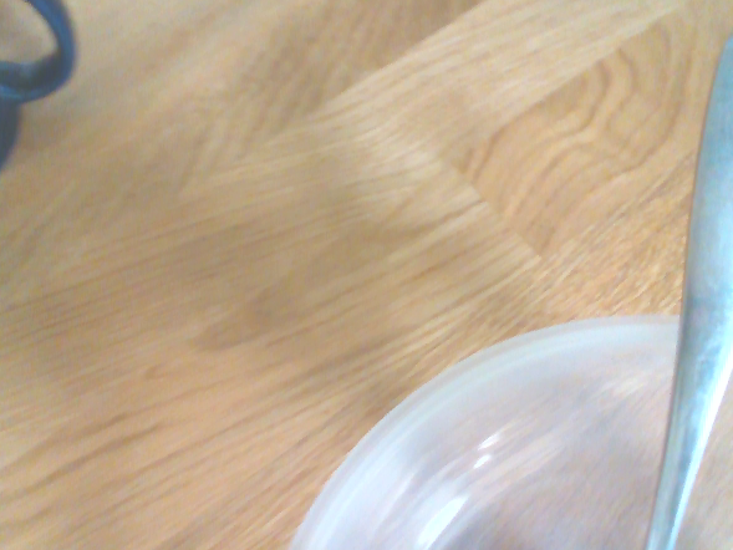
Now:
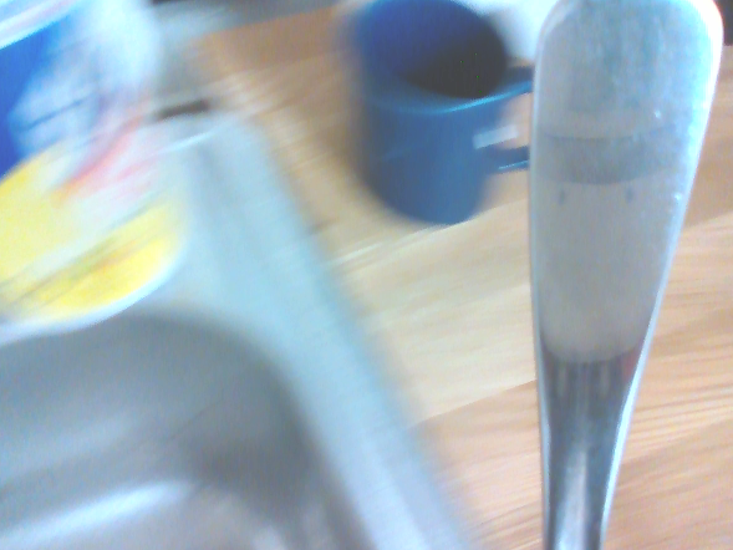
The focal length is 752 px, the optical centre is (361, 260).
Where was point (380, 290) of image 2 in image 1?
out of view
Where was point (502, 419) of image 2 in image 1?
[31, 473]
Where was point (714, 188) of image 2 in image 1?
[355, 34]
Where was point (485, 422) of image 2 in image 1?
[7, 484]
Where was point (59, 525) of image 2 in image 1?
out of view
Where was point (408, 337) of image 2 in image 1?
out of view
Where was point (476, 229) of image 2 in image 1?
[7, 184]
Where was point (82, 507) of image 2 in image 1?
out of view
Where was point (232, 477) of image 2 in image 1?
out of view
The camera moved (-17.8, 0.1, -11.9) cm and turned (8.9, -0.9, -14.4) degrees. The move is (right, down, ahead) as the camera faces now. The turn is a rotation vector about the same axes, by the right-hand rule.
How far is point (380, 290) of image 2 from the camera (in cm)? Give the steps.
Same point in image 1: out of view, so can't triangulate
Depth by eye ≈ 37.4 cm
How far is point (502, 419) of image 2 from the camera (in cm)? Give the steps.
Same point in image 1: (31, 473)
Lens distortion: small
Without the rotation = (31, 473) rotated by (-8.9, 0.9, 14.4) degrees = (-30, 509)
Parallax in x = -30 − 502 = -532 px
Pixels from centre = -30 − 361 = -391 px
Depth = (focal length × move right − pixels from centre × move ahead) / parallax = (752 × (-17.8) − (-391) × (-11.9)) / (-532) = (-13385.6 − 4652.9) / (-532) = -18038.5 / (-532) = 33.9 cm
